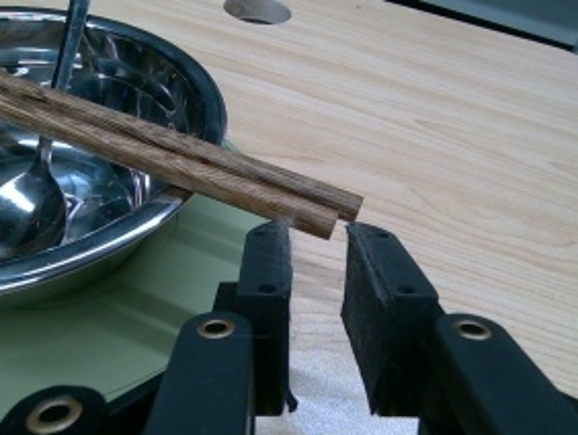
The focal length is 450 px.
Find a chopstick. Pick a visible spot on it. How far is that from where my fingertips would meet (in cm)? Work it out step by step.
Where the fingertips would meet: pixel (314, 280), depth ~ 11.2 cm
Chopstick: pixel (218, 173), depth ~ 9.9 cm
Forward = object depth - fingertip depth = 9.9 - 11.2 = -1.3 cm
Right of the fingertips ~ -2.2 cm
Down from the fingertips ~ -2.5 cm
Straight-line distance = sqrt(forward**2 + right**2 + down**2) = sqrt((-1.3)**2 + (-2.2)**2 + (-2.5)**2) = 3.6 cm
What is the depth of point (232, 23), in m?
0.300
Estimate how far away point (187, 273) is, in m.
0.155
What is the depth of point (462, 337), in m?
0.070
